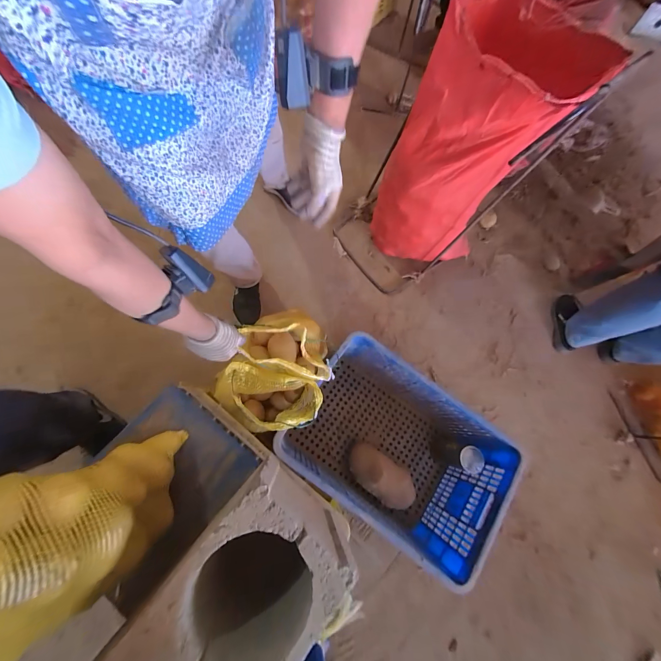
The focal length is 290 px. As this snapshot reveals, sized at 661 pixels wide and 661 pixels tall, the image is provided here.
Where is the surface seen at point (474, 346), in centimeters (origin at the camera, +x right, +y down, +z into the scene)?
(52.8, 6.0, 107.8)

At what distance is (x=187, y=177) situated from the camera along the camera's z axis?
1.691 ft

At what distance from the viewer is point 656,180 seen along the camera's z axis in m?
1.444

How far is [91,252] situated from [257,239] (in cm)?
83.6

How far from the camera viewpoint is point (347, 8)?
0.304m

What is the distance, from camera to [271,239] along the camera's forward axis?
1071 mm

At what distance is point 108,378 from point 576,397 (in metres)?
1.522

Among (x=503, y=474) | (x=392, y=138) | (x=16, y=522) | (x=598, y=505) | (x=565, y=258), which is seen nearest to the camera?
(x=16, y=522)

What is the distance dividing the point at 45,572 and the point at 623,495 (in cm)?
140.6

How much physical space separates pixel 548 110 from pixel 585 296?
3.410 feet

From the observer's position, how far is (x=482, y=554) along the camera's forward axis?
1.991 feet

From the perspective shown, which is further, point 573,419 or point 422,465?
point 573,419

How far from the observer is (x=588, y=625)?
776mm

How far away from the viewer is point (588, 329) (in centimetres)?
102.7

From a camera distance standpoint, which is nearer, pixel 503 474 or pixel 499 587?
pixel 503 474

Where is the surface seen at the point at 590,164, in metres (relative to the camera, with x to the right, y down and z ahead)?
(1.213, -0.776, 1.371)

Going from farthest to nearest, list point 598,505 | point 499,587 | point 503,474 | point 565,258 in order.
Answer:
point 565,258
point 598,505
point 499,587
point 503,474

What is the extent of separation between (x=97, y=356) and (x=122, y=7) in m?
0.919

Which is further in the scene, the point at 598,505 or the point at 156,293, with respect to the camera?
the point at 598,505

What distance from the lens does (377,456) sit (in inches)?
32.32

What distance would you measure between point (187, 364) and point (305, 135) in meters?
0.763

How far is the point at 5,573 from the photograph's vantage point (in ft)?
0.878

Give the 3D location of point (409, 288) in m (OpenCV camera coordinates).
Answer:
(0.296, -0.158, 1.096)
